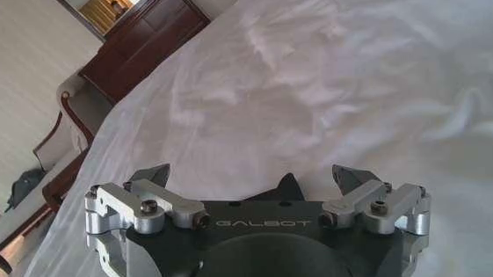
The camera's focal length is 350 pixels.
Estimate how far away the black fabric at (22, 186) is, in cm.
350.0
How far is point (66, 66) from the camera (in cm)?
340.2
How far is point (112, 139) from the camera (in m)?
1.145
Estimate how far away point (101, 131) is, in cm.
138.8
